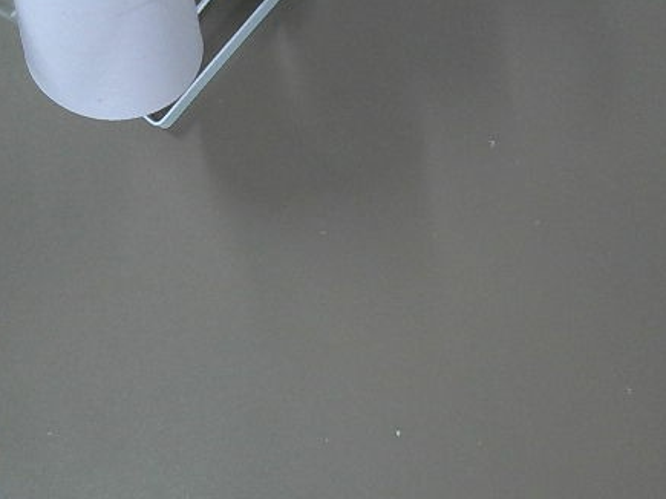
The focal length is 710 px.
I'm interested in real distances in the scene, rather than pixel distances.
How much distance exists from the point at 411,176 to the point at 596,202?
94mm

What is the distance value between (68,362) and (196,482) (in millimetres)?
97

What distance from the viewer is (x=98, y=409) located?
0.393 meters

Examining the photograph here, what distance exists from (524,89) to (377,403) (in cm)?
17.9

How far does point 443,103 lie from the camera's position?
1.207ft

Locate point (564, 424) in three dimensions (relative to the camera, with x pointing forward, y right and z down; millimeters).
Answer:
(365, 118, 89)

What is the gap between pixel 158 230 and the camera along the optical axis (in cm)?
38.7

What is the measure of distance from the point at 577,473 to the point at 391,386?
104 mm

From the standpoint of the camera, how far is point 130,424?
1.283ft

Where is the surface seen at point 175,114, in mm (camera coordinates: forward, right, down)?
(385, -86, -74)

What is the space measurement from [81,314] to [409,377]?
0.182 m

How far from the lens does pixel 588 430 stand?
0.364m

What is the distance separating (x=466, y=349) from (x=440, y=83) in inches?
5.46

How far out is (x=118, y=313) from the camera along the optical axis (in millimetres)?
391

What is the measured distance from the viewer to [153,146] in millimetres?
387

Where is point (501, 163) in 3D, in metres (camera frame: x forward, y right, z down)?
(0.365, 0.086, -0.044)

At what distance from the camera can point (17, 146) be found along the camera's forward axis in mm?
399

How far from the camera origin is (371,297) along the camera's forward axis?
373 mm
